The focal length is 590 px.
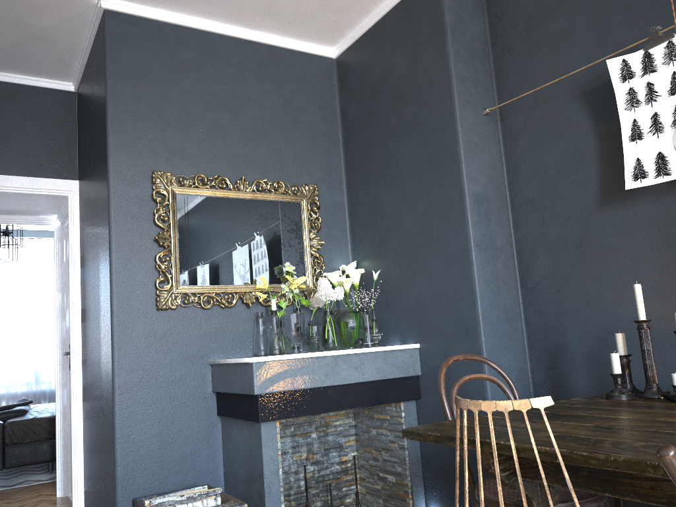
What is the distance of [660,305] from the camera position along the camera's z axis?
239 centimetres

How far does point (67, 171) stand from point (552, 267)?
326 centimetres

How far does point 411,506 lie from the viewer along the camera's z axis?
3.13 meters

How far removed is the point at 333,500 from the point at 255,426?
37.5 inches

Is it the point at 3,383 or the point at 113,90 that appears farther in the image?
the point at 3,383

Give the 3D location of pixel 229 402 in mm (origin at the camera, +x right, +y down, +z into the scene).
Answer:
(-567, 729, 3059)

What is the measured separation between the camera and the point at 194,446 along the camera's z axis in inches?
123

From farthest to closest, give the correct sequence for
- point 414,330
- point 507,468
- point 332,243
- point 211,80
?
point 332,243, point 211,80, point 414,330, point 507,468

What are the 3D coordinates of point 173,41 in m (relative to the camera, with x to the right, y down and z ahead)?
(-0.96, -1.30, 3.44)

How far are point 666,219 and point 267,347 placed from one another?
6.87 ft

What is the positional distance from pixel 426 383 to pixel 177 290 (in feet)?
4.74

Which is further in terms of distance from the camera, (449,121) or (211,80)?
(211,80)

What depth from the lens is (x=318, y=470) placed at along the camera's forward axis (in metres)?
3.43

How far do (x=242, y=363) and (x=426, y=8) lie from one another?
2.14 meters

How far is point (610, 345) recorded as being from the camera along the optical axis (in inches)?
102

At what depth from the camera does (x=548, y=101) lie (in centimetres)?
287

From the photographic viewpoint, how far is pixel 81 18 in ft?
11.2

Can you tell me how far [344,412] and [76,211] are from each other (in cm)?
230

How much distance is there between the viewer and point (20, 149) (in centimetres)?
397

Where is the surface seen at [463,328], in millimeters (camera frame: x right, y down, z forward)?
(629, 330, 2943)

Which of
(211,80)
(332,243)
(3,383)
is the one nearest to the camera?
(211,80)

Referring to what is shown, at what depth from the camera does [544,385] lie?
288 cm

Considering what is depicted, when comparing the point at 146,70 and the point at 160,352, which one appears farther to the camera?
the point at 146,70
